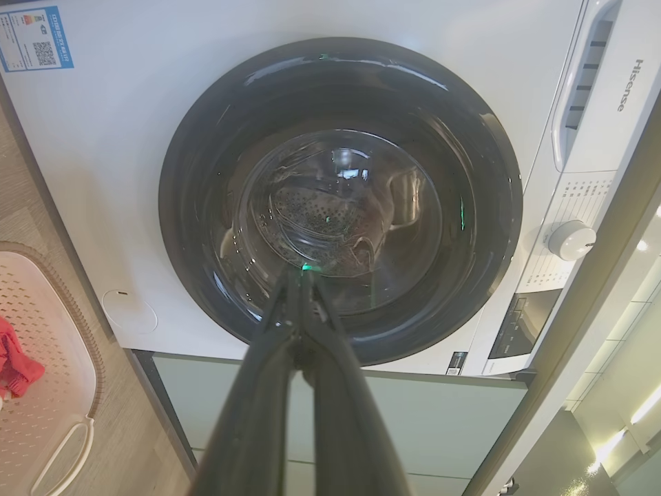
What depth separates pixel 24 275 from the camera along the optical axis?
1.201 ft

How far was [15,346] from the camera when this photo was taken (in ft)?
1.301

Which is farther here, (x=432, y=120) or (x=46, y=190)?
(x=46, y=190)

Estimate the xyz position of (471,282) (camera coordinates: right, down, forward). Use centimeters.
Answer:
(19.3, 4.7, 48.0)

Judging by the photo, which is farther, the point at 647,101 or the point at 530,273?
the point at 530,273

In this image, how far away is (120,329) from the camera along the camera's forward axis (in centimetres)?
66.2

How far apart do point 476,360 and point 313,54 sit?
0.537 m

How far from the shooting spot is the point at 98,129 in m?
0.440

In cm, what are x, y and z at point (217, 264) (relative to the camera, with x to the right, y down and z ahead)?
(-17.0, 2.4, 49.8)

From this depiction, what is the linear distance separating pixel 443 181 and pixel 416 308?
7.86 inches

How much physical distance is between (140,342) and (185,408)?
271 mm

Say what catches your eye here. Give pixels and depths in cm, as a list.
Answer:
- basket (48, 324): 42.1 cm

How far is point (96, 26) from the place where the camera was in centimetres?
37.0

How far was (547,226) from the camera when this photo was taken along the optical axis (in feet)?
1.466

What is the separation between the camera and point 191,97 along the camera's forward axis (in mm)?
403

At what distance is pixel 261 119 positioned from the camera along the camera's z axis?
0.384 metres

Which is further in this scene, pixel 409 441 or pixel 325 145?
pixel 409 441

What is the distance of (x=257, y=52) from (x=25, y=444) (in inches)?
22.56
